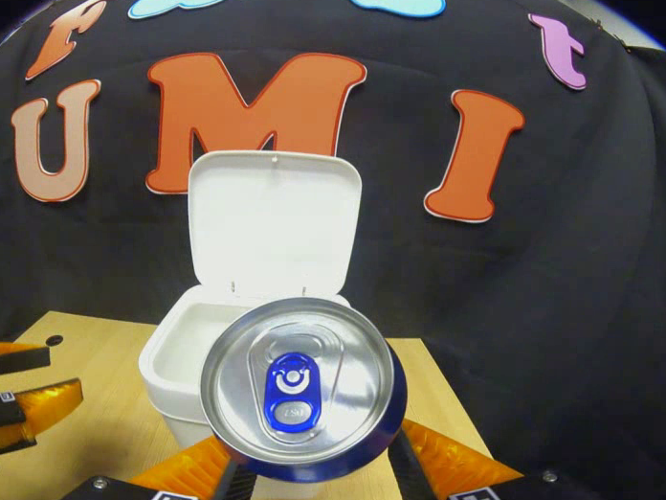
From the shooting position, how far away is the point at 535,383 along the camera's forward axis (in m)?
0.560

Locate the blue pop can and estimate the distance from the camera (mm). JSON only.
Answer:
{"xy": [302, 388], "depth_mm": 88}

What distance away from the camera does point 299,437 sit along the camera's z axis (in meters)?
0.077

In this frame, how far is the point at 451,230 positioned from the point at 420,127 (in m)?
0.226

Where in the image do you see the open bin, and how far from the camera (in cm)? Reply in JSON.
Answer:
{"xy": [177, 366], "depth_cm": 24.7}

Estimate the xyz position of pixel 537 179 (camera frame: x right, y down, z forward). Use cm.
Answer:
(39.6, -17.2, 48.6)

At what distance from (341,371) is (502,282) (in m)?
0.643

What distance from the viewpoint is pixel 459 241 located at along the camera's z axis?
0.571 metres

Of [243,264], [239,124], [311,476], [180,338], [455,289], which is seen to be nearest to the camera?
[311,476]

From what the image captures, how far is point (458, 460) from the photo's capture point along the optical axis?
8.3cm

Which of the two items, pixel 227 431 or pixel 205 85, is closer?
pixel 227 431

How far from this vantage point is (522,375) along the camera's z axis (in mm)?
582

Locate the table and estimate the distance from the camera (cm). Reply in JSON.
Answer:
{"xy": [106, 437], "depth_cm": 30.5}

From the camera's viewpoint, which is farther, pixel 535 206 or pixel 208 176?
pixel 535 206

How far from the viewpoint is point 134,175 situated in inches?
17.55

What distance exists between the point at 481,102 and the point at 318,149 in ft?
0.988

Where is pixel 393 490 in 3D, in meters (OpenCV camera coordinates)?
(0.096, 0.385, 0.301)

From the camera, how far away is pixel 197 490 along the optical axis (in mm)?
63

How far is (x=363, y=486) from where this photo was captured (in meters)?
0.311

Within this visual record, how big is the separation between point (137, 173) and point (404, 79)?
1.575 feet
